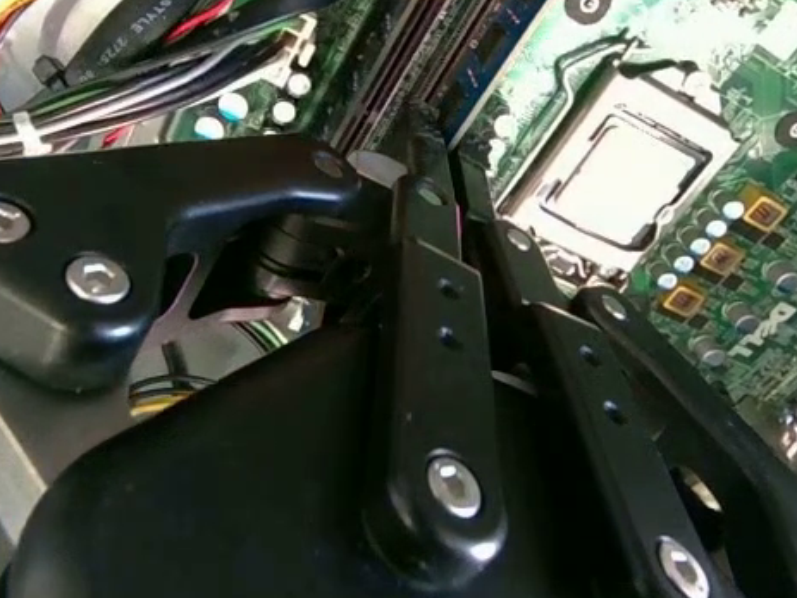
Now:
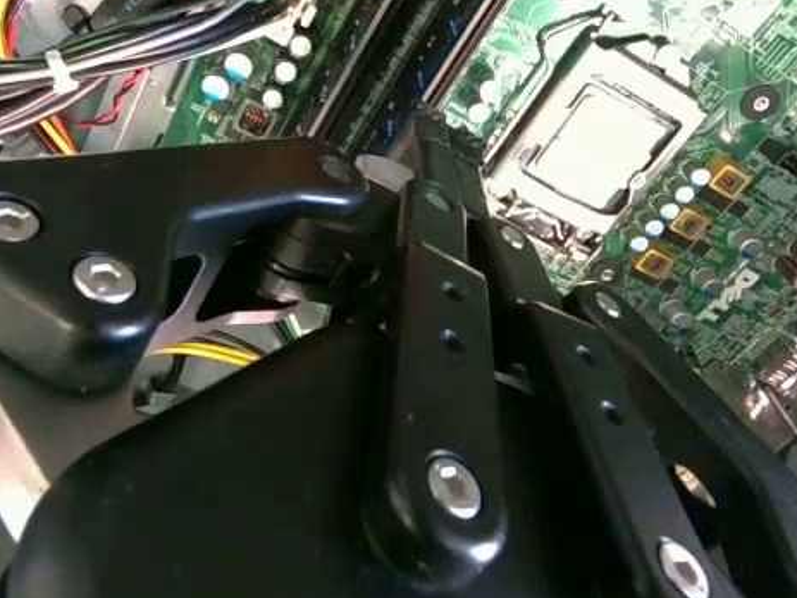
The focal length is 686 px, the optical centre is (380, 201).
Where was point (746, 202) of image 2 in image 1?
[781, 233]
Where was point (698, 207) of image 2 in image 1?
[730, 241]
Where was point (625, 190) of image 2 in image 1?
[652, 225]
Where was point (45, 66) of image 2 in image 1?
[13, 130]
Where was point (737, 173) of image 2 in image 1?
[773, 204]
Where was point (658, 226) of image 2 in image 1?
[688, 262]
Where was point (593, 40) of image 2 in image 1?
[615, 68]
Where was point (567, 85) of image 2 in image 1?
[588, 116]
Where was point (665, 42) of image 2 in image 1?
[693, 68]
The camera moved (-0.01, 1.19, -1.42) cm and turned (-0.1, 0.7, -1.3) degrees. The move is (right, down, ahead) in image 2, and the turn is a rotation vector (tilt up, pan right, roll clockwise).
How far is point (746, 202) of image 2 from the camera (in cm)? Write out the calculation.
Same point in image 1: (781, 233)
Lens distortion: small
With the camera's turn undone = (781, 233) rotated by (0.1, -0.7, 1.3) degrees = (769, 241)
Parallax in y = 241 - 202 = 39 px
Pixels from centre = 241 - 201 = 40 px
Depth = (focal length * move down - pixels from centre * move ahead) / parallax = (686 * 1.19 - 40 * (-1.42)) / 39 = (816.34 - (-56.8)) / 39 = 873.14 / 39 = 22.4 cm
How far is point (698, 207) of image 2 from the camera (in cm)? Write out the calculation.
Same point in image 1: (730, 241)
Lens distortion: small
With the camera's turn undone = (730, 241) rotated by (0.1, -0.7, 1.3) degrees = (718, 247)
Parallax in y = 247 - 207 = 40 px
Pixels from centre = 247 - 201 = 46 px
Depth = (focal length * move down - pixels from centre * move ahead) / parallax = (686 * 1.19 - 46 * (-1.42)) / 40 = (816.34 - (-65.32)) / 40 = 881.66 / 40 = 22.0 cm
